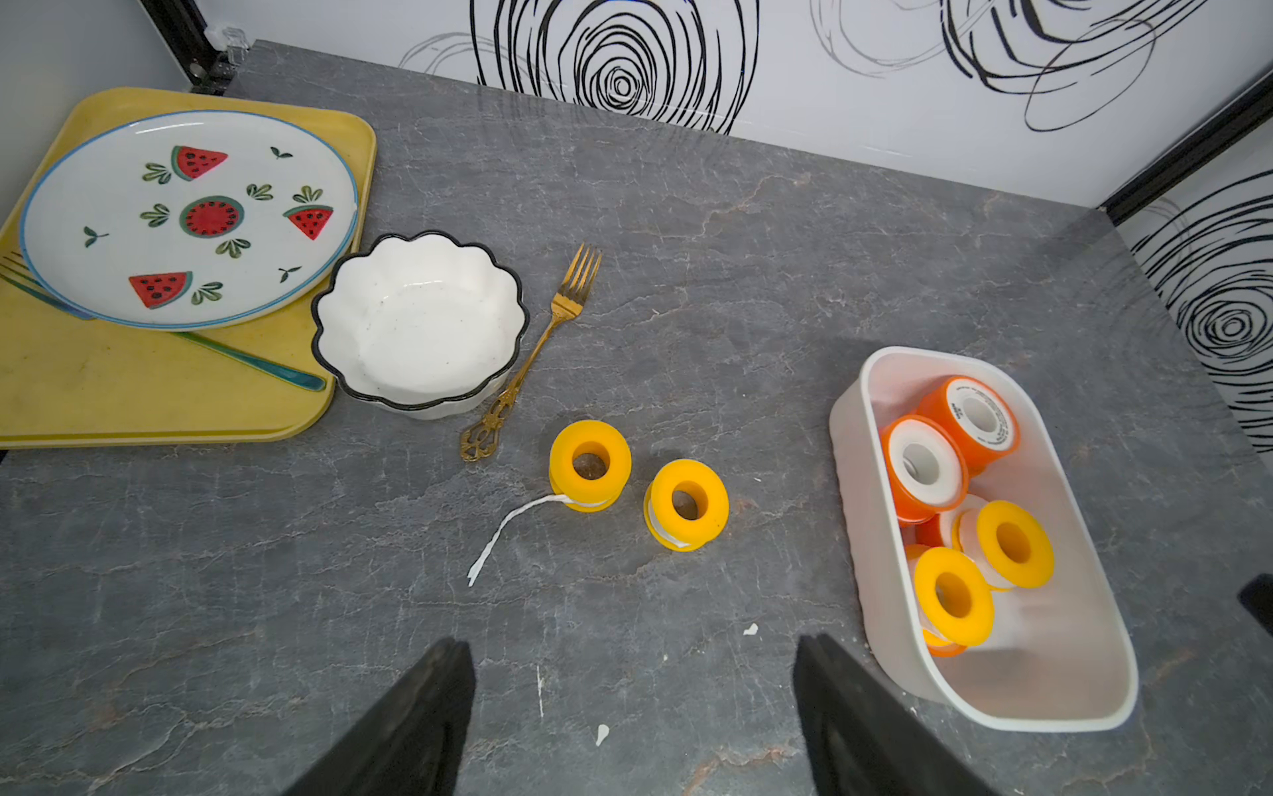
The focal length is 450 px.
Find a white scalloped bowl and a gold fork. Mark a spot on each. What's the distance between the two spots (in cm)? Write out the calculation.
White scalloped bowl: at (422, 319), depth ~ 35.0 cm
Gold fork: at (479, 440), depth ~ 32.5 cm
Gap in the image plane ~ 10.3 cm
Depth gap = 35.0 - 32.5 = 2.5 cm
Distance = sqrt(gap in the image plane**2 + depth gap**2) = sqrt(10.3**2 + 2.5**2) = 10.6 cm
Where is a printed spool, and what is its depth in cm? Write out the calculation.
Pixel: (687, 476)
Edges: (661, 543), (711, 469)
Apparent span = sqrt((711 - 661)**2 + (543 - 469)**2) = 89 px
Physical span ~ 6.2 cm
Distance from the camera = focal length * physical span / apparent span = 450 * 6.2 / 89 = 31.3 cm
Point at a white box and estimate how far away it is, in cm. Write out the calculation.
Pixel: (1049, 678)
Edges: (858, 591), (1078, 507)
Apparent span = sqrt((1078 - 858)**2 + (591 - 507)**2) = 235 px
Physical span ~ 17.7 cm
Distance from the camera = focal length * physical span / apparent span = 450 * 17.7 / 235 = 33.9 cm
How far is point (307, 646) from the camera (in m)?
0.259
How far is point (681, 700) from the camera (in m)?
0.286
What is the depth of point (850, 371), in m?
0.430
